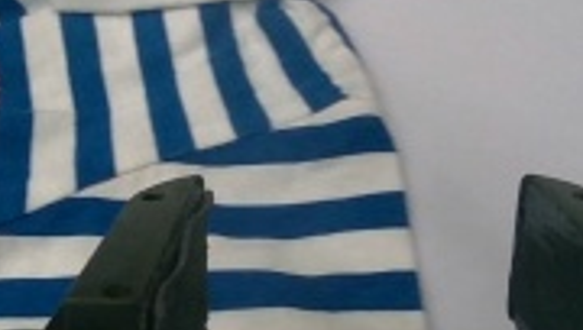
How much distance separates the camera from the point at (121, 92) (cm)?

Roughly 18.8 cm from the viewpoint.

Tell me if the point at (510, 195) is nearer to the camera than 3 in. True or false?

False.

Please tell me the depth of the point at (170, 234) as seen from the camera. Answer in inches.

It's roughly 3.3 in from the lens.

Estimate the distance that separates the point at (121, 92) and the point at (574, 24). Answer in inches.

roughly 4.8 in

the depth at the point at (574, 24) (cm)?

18.4 cm, roughly.

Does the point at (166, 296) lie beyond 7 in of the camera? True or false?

False.

